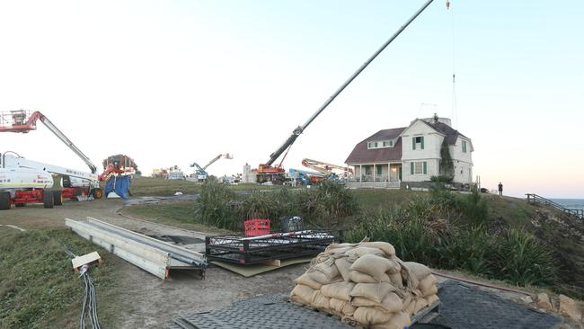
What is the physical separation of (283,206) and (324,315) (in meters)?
14.5

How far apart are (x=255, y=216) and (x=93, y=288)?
40.4ft

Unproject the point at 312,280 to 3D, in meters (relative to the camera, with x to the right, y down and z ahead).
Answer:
(0.26, 1.49, 4.82)

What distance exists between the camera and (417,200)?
12.7 metres

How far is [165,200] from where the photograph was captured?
76.3 ft

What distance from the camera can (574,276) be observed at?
14.4 meters

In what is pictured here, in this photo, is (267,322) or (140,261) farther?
(140,261)

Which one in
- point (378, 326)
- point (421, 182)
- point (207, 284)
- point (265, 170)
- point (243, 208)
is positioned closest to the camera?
point (378, 326)

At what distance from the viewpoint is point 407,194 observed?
27078mm

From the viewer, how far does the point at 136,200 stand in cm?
2262

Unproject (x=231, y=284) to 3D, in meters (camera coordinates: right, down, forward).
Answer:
(-1.02, 2.02, 6.36)

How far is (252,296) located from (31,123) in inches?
912

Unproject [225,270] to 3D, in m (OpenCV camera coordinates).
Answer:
(-1.25, 2.01, 7.16)

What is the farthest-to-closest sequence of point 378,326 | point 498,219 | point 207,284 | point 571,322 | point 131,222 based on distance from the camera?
point 498,219 > point 131,222 > point 207,284 > point 571,322 > point 378,326

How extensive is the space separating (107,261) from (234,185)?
28.8 m

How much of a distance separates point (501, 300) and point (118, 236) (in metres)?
7.13

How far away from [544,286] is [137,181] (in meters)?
46.0

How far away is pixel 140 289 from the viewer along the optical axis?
5.93 metres

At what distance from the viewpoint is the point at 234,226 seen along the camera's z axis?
58.7ft

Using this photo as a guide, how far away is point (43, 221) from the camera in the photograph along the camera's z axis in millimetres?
12773

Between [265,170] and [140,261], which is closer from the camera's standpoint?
[140,261]

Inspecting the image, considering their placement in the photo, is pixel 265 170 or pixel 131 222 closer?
pixel 131 222

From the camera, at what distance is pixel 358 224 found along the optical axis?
1270 cm
